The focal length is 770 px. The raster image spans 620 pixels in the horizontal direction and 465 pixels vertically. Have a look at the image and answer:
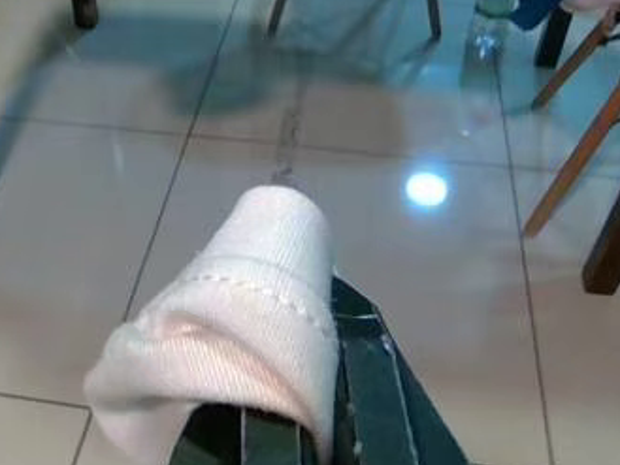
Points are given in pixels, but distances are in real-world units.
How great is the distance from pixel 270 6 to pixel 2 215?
30.89 inches

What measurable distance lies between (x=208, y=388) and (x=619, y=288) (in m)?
1.181

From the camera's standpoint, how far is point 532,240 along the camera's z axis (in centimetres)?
121.9

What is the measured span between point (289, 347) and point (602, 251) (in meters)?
1.105

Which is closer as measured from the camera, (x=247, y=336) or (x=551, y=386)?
(x=247, y=336)

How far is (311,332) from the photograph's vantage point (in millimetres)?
75

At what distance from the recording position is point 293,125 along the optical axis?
1.384 m

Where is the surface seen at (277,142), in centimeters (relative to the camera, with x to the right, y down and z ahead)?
(-5.9, -16.0, 135.1)

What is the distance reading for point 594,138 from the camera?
1117mm

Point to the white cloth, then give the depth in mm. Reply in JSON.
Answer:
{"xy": [219, 328], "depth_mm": 74}

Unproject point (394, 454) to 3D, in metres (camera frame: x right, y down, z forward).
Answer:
(0.007, 0.020, 0.070)

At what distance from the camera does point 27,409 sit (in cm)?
95.8

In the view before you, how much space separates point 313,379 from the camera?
0.240ft

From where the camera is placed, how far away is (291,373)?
0.237 ft

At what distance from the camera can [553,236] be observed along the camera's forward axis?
122.8cm

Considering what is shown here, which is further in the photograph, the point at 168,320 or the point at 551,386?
the point at 551,386
